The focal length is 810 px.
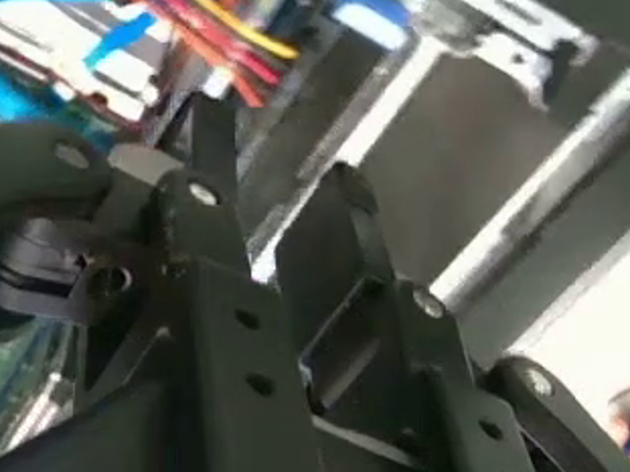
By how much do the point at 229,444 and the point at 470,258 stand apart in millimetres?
151

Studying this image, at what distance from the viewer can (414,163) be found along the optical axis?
32.2 centimetres

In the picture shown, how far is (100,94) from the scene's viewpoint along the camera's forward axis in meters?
0.34

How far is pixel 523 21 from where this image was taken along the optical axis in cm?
18.1

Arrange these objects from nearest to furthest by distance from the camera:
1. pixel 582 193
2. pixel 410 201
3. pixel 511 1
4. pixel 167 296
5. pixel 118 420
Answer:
pixel 118 420
pixel 167 296
pixel 511 1
pixel 582 193
pixel 410 201

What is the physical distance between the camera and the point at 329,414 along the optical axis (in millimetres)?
126

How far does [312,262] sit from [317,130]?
71mm

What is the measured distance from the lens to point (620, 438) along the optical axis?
47.2cm

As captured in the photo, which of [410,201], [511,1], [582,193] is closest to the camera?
[511,1]

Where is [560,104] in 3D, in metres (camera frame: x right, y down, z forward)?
(0.056, -0.031, 0.194)

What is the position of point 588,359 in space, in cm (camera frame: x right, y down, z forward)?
(15.0, 6.8, 46.8)

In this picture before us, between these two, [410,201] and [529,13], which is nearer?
[529,13]

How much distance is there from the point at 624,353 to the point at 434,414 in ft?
1.31

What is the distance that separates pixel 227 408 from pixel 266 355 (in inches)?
0.46

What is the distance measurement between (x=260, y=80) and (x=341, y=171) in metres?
0.05

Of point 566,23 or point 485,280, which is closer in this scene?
point 566,23

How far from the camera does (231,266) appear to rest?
0.11 meters

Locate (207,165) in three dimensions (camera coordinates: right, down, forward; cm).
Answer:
(-1.9, -1.2, 13.8)

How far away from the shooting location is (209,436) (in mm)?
75

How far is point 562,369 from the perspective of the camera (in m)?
0.47

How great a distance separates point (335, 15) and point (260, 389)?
4.71 inches

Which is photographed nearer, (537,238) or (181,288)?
(181,288)

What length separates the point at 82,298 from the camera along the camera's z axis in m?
0.11
